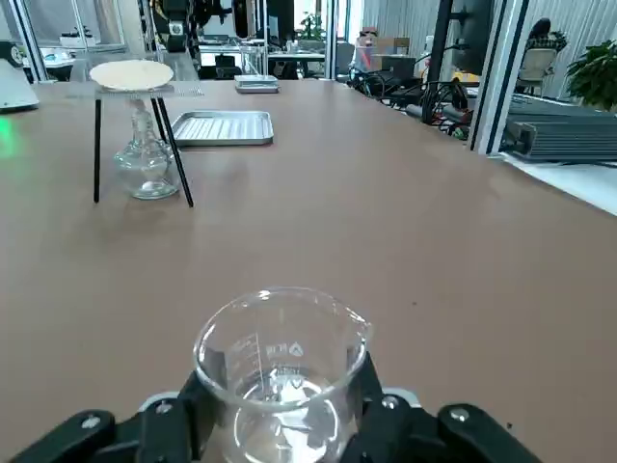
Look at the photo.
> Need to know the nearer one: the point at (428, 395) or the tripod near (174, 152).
The point at (428, 395) is closer.
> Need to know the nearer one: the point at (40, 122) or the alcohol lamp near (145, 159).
The alcohol lamp near (145, 159) is closer.
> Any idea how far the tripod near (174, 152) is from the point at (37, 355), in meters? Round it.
My estimate is 0.24 m.
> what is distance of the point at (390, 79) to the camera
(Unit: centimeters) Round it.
Looks like 132 cm.
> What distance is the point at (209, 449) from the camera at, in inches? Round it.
Its depth is about 7 in.
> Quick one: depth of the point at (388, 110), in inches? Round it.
Close to 40 in.
